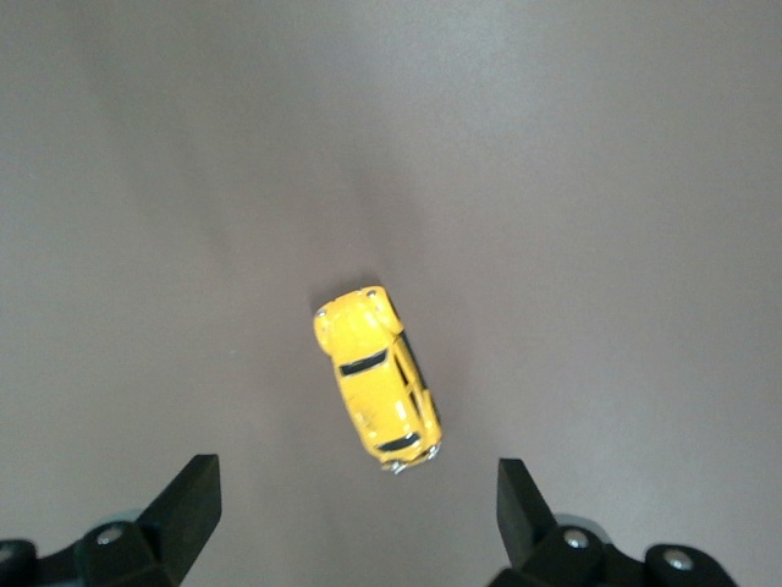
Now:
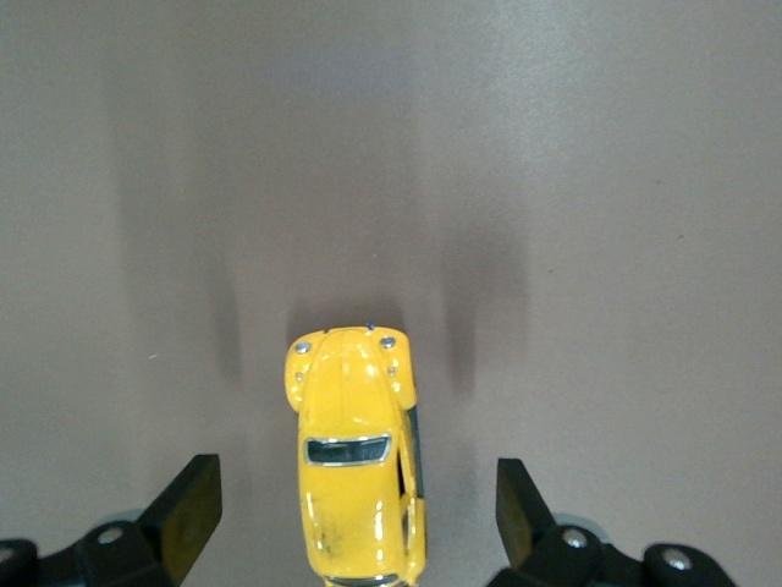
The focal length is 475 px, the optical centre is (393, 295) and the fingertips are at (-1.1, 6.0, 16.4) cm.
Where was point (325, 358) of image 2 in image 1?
[337, 316]
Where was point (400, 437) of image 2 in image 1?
[394, 348]
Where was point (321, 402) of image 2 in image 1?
[342, 342]
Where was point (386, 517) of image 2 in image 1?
[399, 397]
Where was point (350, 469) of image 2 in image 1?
[368, 373]
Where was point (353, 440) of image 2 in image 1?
[366, 358]
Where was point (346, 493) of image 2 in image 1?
[369, 388]
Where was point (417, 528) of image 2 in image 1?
[424, 402]
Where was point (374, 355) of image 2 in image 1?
[366, 305]
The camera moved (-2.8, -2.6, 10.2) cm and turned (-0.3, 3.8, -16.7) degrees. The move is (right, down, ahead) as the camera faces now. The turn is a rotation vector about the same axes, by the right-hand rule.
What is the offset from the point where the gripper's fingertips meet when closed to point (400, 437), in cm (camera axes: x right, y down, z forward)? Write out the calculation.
In image 1: (394, 348)
Lens distortion: small
Without the rotation = (394, 348) rotated by (0.3, -3.8, 16.7) degrees = (348, 339)
Disparity in y = 339 − 437 = -98 px
Pixels from centre = 339 − 295 = 44 px
Depth = (focal length × move down − pixels from centre × move ahead) ÷ disparity = (475 × (-2.6) − 44 × 10.2) ÷ (-98) = (-1235 − 448.8) ÷ (-98) = -1683.8 ÷ (-98) = 17.2 cm
Right of the camera = (x − centre x) × depth ÷ focal length = (400 − 393) × 17.2 ÷ 475 = 0.3 cm
Down from the camera = (y − centre y) × depth ÷ focal length = (437 − 295) × 17.2 ÷ 475 = 5.1 cm
From the fingertips = (right, down, depth) − fingertips = (0.3, 5.1, 17.2) − (-1.1, 6.0, 16.4) = (1.4, -0.9, 0.8) cm
Is that point where the fingertips would close? maybe
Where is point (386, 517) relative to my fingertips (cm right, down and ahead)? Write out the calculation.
In image 1: (399, 397)
Lens distortion: small
Without the rotation = (399, 397) rotated by (0.3, -3.8, 16.7) degrees = (339, 388)
Disparity in y = 388 − 517 = -129 px
Pixels from centre = 388 − 295 = 93 px
Depth = (focal length × move down − pixels from centre × move ahead) ÷ disparity = (475 × (-2.6) − 93 × 10.2) ÷ (-129) = (-1235 − 948.6) ÷ (-129) = -2183.6 ÷ (-129) = 16.9 cm
Right of the camera = (x − centre x) × depth ÷ focal length = (386 − 393) × 16.9 ÷ 475 = -0.2 cm
Down from the camera = (y − centre y) × depth ÷ focal length = (517 − 295) × 16.9 ÷ 475 = 7.9 cm
From the fingertips = (right, down, depth) − fingertips = (-0.2, 7.9, 16.9) − (-1.1, 6.0, 16.4) = (0.9, 1.9, 0.5) cm
Is that point where the fingertips would close? no
